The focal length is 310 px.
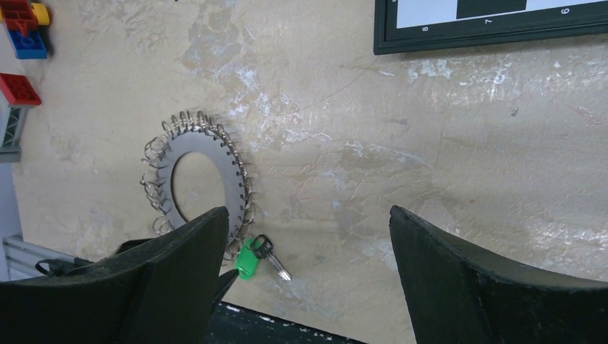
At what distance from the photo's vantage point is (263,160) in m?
0.296

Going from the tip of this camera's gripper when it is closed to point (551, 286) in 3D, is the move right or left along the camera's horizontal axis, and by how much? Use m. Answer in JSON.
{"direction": "right", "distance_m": 0.046}

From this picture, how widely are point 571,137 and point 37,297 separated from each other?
24.5 cm

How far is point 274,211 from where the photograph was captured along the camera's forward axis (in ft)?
0.978

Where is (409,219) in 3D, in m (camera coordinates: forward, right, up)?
(0.123, 0.039, -0.017)

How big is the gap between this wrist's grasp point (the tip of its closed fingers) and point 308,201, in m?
0.131

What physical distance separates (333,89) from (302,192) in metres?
0.093

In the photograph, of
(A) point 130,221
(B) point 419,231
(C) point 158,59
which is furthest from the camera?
(A) point 130,221

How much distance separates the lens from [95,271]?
0.074m

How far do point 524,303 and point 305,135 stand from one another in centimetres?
22.8

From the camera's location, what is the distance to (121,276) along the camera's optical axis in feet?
0.226

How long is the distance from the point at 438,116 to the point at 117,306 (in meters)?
0.213

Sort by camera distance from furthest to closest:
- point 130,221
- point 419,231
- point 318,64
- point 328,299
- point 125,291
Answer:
point 130,221
point 328,299
point 318,64
point 419,231
point 125,291

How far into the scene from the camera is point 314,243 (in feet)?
0.925

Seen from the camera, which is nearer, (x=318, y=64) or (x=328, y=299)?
(x=318, y=64)

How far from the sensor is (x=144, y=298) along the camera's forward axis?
0.245 ft

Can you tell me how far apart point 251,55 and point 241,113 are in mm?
54

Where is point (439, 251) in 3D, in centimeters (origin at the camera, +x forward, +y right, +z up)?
(9.2, 3.8, -2.2)

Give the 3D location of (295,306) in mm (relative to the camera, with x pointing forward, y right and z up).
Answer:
(303, -14, -127)

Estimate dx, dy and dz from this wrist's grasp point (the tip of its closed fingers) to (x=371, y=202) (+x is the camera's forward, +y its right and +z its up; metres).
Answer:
(0.103, 0.051, 0.005)

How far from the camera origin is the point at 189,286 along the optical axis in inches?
4.00

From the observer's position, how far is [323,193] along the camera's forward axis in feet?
0.888

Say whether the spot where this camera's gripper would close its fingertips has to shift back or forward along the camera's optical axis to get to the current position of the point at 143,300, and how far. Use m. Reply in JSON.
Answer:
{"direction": "back", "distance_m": 0.073}

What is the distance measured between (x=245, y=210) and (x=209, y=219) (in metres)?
0.189

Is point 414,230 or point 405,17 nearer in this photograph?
point 414,230

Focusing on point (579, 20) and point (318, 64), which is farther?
point (318, 64)

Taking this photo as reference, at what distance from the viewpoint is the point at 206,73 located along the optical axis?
315 millimetres
